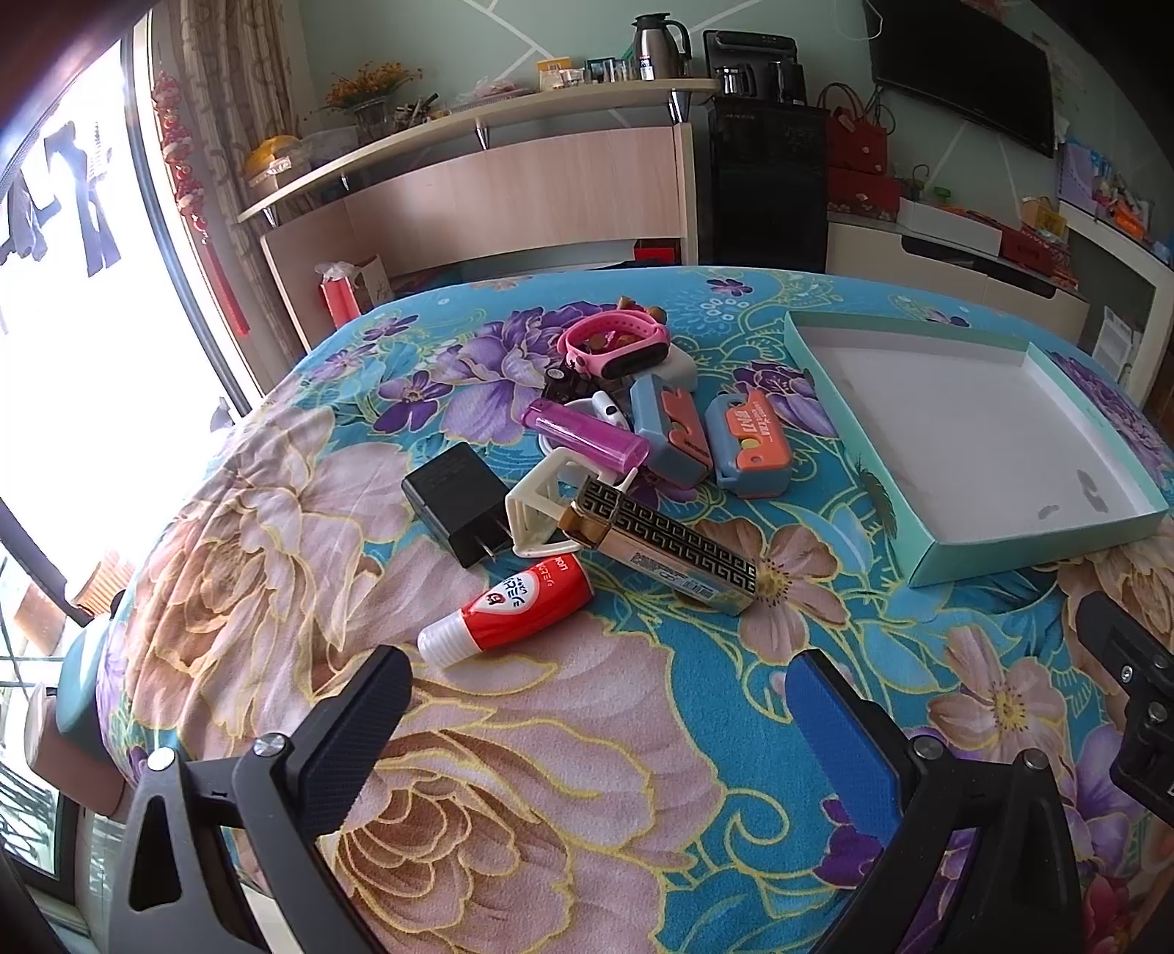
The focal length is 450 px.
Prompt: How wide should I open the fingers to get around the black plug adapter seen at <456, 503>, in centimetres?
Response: 4.2

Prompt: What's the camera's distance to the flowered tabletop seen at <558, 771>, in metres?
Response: 0.141

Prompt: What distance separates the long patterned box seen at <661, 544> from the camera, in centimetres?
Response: 16.6

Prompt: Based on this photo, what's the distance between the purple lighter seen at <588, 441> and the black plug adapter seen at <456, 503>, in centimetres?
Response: 6.9

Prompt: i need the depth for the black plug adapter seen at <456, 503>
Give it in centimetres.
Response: 20.2

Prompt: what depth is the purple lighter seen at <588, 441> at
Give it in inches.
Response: 8.5

